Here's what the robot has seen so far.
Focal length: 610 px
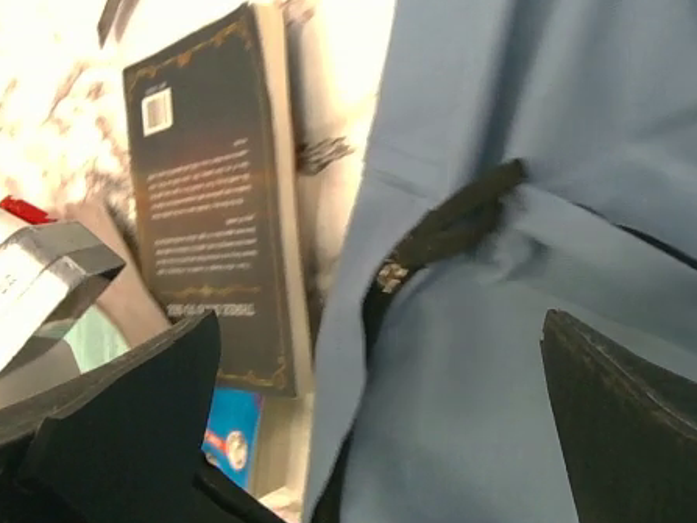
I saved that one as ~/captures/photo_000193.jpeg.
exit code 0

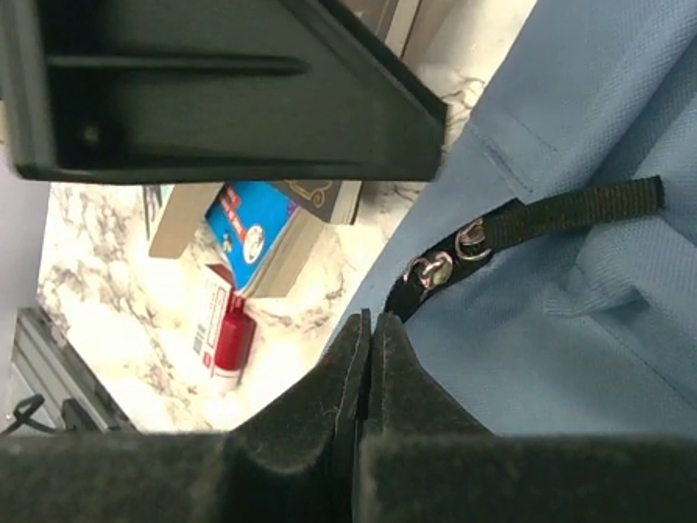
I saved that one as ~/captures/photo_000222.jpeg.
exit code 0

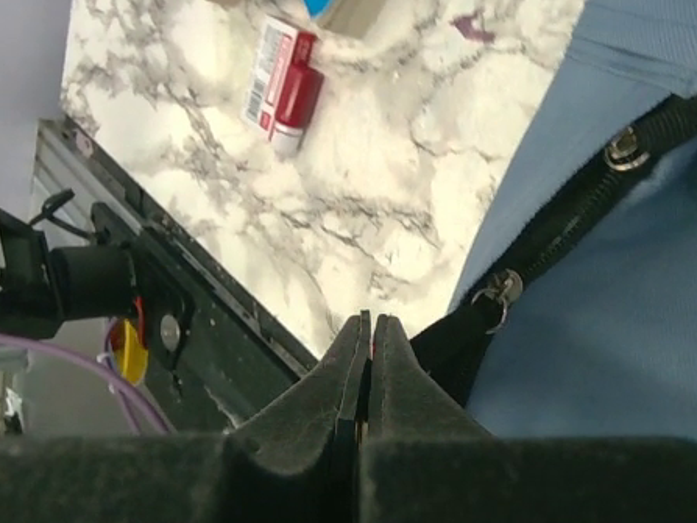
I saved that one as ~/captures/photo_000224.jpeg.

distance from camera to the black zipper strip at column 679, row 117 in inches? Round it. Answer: 6
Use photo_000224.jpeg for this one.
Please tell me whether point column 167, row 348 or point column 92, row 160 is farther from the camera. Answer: point column 92, row 160
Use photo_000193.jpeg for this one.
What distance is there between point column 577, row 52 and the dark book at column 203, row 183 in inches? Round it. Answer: 10
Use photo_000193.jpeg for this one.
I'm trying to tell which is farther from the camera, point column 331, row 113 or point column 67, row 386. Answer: point column 331, row 113
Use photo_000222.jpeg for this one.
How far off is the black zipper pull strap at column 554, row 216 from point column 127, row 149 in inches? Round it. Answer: 4
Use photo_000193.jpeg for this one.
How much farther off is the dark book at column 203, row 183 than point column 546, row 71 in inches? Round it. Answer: 7
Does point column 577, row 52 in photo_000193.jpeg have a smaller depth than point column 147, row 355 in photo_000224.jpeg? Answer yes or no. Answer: yes
